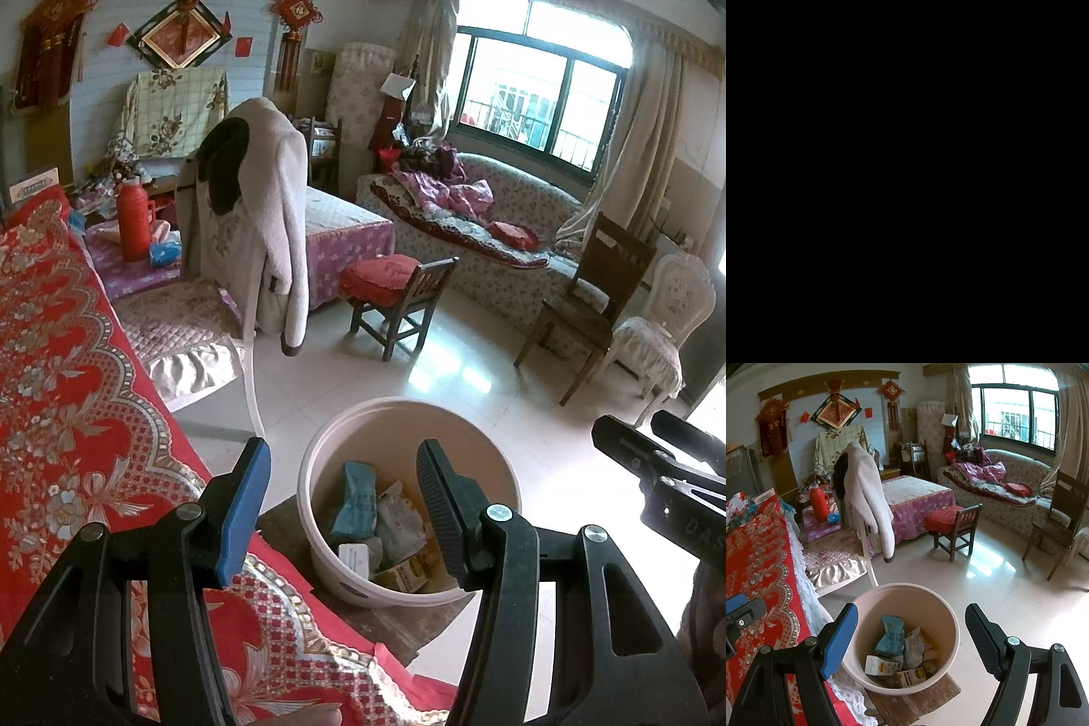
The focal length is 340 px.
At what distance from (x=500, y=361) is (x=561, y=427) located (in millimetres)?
503

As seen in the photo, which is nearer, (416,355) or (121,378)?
(121,378)

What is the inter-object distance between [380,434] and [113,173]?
257.0 centimetres

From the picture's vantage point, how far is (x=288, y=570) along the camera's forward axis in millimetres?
250

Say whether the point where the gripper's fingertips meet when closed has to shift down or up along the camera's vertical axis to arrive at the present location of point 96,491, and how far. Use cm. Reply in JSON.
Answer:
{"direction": "down", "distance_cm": 8.2}

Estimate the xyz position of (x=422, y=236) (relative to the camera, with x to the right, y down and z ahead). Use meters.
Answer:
(0.424, -0.888, 2.305)

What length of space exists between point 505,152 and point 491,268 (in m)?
1.540

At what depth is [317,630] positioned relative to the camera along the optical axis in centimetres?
20.0

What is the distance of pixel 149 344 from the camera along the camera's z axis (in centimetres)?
75.5

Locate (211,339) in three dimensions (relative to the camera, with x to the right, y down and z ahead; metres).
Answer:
(-0.388, -0.062, 0.824)

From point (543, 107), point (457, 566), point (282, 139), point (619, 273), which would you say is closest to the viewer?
point (457, 566)

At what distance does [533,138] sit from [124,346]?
3470mm

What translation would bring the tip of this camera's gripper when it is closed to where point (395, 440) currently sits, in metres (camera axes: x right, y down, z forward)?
(0.058, 0.079, 0.372)

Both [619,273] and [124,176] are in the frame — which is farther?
[124,176]

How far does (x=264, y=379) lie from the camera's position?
4.546 ft

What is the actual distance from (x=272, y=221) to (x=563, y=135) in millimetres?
3089

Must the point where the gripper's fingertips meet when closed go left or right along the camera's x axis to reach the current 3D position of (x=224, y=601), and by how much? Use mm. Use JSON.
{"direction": "left", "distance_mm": 92}

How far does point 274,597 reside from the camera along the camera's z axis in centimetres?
21.1

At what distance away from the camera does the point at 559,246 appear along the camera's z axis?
2.075 meters

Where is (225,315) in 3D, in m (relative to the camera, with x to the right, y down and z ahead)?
(-0.391, -0.139, 0.922)

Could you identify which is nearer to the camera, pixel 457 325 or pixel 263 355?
pixel 263 355

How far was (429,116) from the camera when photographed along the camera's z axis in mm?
2563

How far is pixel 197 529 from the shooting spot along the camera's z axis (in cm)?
7.0

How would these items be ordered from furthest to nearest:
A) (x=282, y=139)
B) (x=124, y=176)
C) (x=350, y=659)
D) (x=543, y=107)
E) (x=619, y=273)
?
(x=543, y=107), (x=124, y=176), (x=619, y=273), (x=282, y=139), (x=350, y=659)

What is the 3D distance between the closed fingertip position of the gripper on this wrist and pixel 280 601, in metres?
0.174

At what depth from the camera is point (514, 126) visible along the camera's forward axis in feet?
8.163

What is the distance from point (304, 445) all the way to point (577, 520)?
117.0 centimetres
